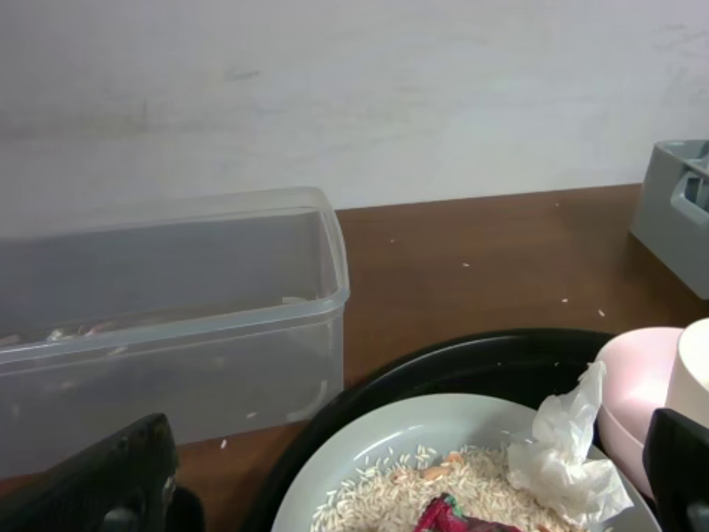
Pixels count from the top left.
Query: What left/right and up/down correction puts the white tissue dead ahead of the jaws?
Result: 7.7 cm right, 12.4 cm down
Query: left or right for the white plate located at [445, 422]
Result: Right
Query: Tool tip moves 4 cm along its heading. Still short of the white tissue afterwards?
Result: Yes
Query: How far does the hand have to reach forward to get level with the white plate?
Result: 15.6 cm
